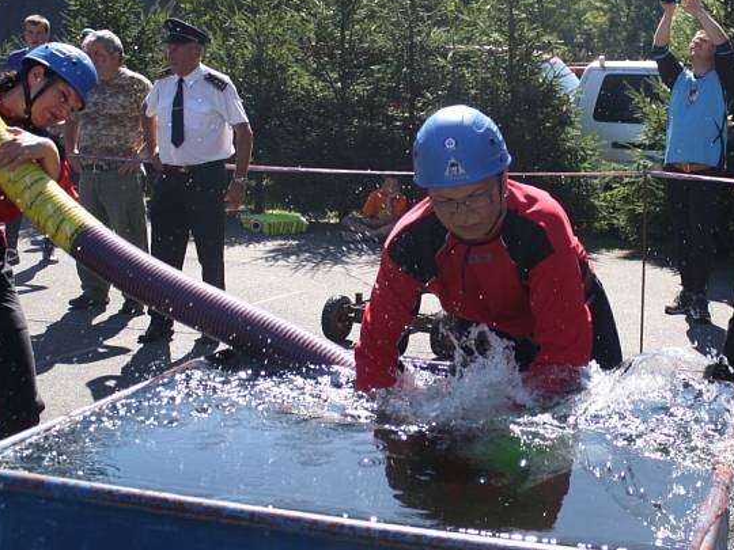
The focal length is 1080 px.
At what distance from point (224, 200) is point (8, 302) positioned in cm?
360

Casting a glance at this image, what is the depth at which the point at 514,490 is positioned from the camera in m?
2.98

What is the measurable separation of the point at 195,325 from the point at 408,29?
1051 centimetres

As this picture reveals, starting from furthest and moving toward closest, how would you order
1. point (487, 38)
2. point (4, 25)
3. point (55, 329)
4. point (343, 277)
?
point (4, 25), point (487, 38), point (343, 277), point (55, 329)

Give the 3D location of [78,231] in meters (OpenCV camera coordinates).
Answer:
(-1.15, -0.17, 4.36)

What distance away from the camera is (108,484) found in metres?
2.91

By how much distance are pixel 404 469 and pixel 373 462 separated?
0.40 feet

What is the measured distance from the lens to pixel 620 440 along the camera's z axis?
338cm

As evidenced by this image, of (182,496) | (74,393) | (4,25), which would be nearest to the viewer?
(182,496)

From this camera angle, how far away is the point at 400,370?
13.0 ft

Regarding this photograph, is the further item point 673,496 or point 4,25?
point 4,25

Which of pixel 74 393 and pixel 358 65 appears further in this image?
pixel 358 65

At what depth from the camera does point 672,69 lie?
878cm

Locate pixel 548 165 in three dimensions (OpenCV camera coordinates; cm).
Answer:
(227, -138, 1348)

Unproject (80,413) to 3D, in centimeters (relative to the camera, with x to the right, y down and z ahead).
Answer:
(-95, 46, 362)

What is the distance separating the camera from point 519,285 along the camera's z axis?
153 inches

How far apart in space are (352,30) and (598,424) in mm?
11736

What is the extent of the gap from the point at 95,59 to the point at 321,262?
12.7 ft

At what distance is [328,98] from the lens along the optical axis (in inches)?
578

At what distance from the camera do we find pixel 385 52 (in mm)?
14448

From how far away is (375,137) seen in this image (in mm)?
14335

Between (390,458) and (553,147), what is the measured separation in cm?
1066

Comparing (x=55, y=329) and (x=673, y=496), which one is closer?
(x=673, y=496)
